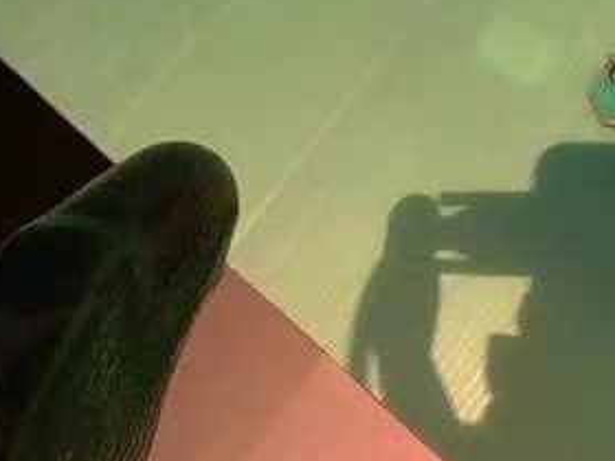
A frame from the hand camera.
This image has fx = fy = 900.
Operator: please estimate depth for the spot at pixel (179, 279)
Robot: 9 centimeters
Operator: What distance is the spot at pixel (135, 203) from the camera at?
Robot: 9 centimeters
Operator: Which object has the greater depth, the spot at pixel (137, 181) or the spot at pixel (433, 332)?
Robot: The spot at pixel (433, 332)
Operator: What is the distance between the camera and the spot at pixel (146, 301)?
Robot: 8 centimeters
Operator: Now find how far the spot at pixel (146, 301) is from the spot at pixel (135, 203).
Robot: 1 centimeter
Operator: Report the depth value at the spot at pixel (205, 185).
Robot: 10 centimeters
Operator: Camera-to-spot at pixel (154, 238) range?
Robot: 8 centimeters
